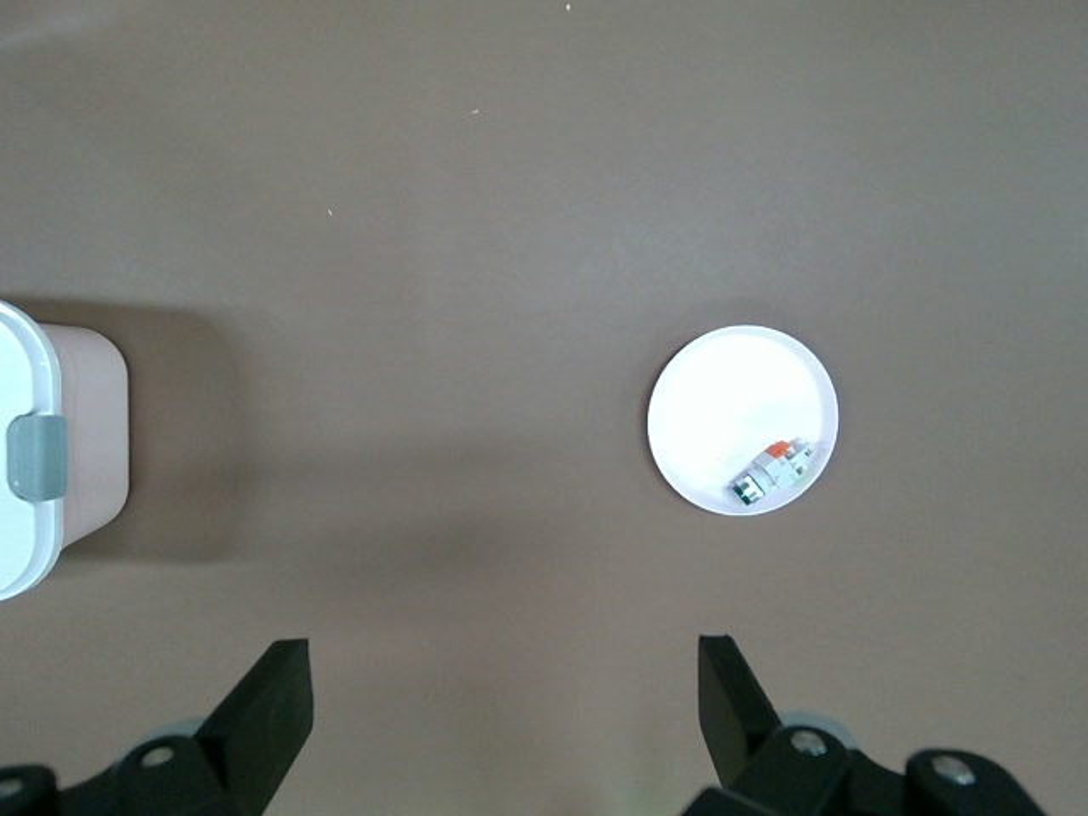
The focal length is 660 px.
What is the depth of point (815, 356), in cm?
63.1
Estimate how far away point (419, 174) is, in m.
0.626
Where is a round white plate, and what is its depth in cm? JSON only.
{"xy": [742, 390], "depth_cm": 64.1}
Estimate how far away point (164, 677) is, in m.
0.676
